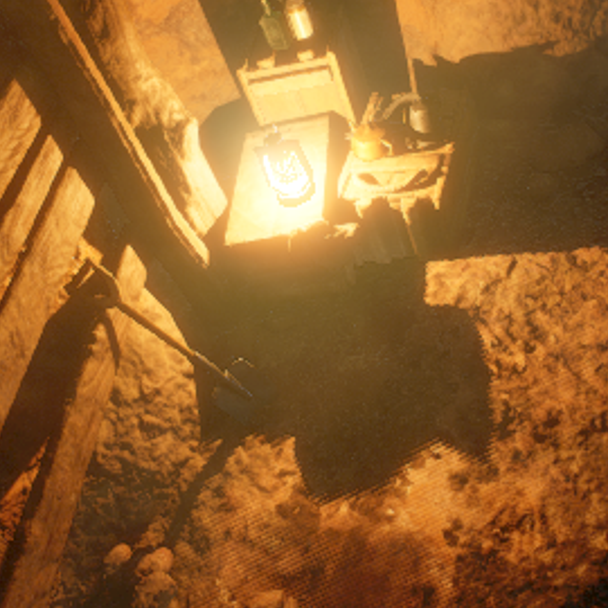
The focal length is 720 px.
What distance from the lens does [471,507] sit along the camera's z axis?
3.24 m

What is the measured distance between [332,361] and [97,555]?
1.53 metres

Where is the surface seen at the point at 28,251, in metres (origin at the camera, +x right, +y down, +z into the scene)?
(-1.15, -0.23, 3.00)

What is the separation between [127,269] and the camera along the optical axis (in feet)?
12.1

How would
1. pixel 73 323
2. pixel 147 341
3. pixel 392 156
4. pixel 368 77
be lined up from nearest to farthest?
pixel 73 323, pixel 147 341, pixel 392 156, pixel 368 77

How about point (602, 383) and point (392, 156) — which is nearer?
point (602, 383)

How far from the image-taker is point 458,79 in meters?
4.97

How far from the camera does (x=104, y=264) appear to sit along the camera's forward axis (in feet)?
12.1

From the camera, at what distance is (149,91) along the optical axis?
369 centimetres

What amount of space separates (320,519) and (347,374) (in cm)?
81

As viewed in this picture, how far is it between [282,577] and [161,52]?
3810 mm

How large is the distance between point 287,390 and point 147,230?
3.83ft

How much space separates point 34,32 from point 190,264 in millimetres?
1504

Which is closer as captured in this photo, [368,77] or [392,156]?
[392,156]

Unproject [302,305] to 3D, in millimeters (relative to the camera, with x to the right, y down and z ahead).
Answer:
(-6, -14, 4447)

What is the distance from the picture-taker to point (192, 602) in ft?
11.7

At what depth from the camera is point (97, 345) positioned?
3.35 m

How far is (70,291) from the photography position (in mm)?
3315

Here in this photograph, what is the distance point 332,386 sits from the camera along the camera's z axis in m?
3.98

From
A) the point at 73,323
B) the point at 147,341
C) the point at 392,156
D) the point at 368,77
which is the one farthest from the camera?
the point at 368,77

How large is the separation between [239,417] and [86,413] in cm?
98

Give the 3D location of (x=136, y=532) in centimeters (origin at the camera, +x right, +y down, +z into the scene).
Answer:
(-85, 114, 381)
